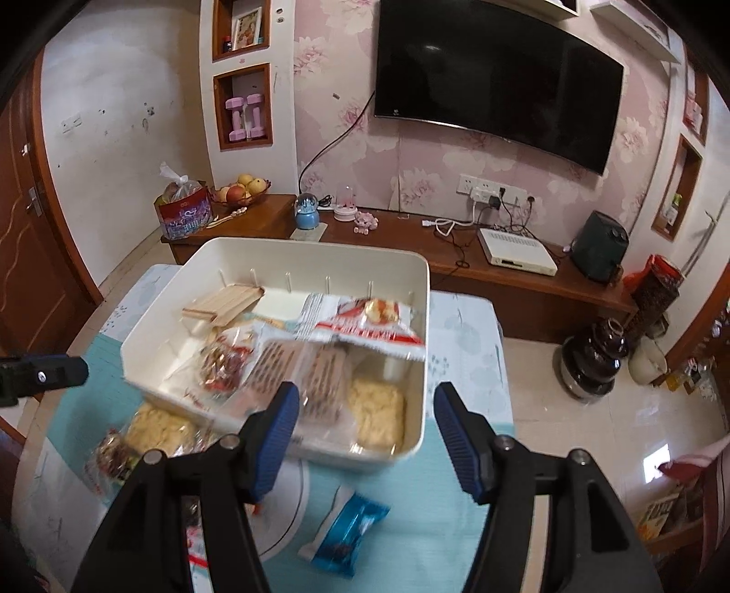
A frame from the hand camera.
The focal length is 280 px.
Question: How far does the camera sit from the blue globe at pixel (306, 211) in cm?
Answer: 106.6

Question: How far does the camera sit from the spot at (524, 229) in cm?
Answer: 115.4

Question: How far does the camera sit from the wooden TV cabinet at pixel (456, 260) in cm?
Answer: 99.7

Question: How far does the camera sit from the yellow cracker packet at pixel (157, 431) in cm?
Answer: 20.9

